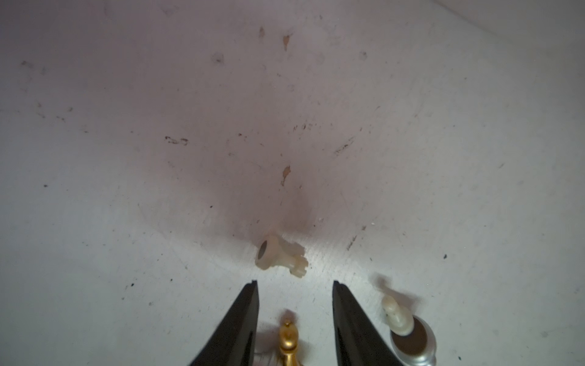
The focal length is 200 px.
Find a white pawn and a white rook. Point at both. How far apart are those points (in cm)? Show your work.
White pawn: at (395, 316), depth ≈ 12.4 cm
White rook: at (279, 256), depth ≈ 11.3 cm
Gap across the image ≈ 8.0 cm
Depth gap = 12.4 - 11.3 = 1.1 cm
Distance = √(gap across the image² + depth gap²) = √(8.0² + 1.1²) = 8.1 cm
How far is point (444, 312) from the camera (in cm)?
13.6
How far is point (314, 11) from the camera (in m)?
0.099
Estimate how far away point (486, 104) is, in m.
0.111
